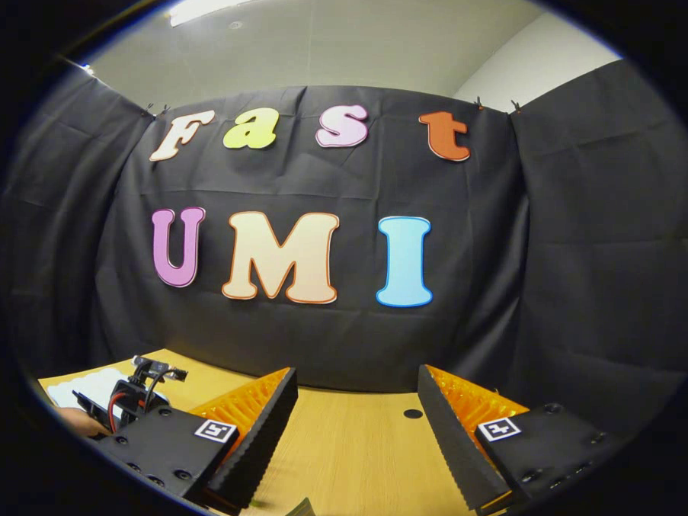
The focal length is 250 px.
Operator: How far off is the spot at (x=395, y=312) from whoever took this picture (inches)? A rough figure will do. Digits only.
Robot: 28
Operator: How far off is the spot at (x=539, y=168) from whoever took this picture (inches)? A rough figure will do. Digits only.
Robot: 25
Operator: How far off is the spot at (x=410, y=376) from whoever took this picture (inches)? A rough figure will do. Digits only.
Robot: 27
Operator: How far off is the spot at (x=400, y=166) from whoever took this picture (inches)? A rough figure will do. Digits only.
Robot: 30
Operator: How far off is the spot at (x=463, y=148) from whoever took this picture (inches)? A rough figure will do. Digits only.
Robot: 30
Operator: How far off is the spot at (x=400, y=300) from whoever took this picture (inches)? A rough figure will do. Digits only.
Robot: 28
